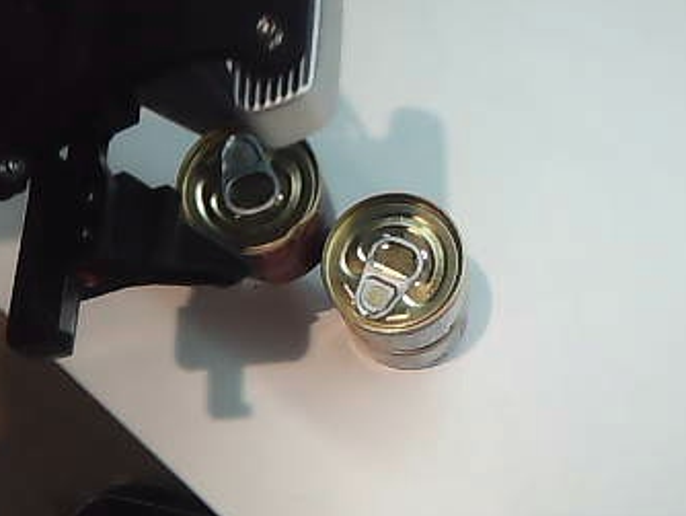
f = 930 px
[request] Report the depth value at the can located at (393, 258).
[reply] approx. 13.8 inches
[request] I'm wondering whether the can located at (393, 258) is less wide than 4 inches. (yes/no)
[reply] yes
